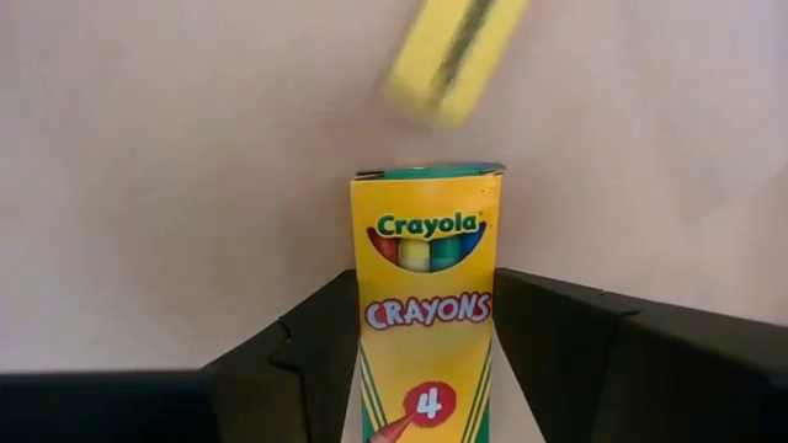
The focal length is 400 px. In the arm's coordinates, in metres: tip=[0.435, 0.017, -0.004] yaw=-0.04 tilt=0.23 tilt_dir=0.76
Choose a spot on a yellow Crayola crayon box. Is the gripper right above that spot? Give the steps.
Yellow Crayola crayon box: at (424, 246)
Where the gripper would land: (432, 288)
Offset right in the picture ~ -0.005 m
Offset up in the picture ~ 0.014 m
Picture right, in the arm's axes = (cos(yaw), sin(yaw)) = (cos(-0.04), sin(-0.04)) = (0.999, -0.040)
Picture up, in the arm's axes = (-sin(yaw), cos(yaw)) = (0.040, 0.999)
Move = offset right * picture right + offset up * picture up = -0.005 * (0.999, -0.040) + 0.014 * (0.040, 0.999) = (-0.004, 0.014) m
New position = tip + move = (0.435, 0.017) + (-0.004, 0.014) = (0.431, 0.031) m
Distance to move = sqrt((-0.004)**2 + 0.014**2) = 0.015 m
Lined up (within 0.02 m)? 0.015 < 0.02, so yes
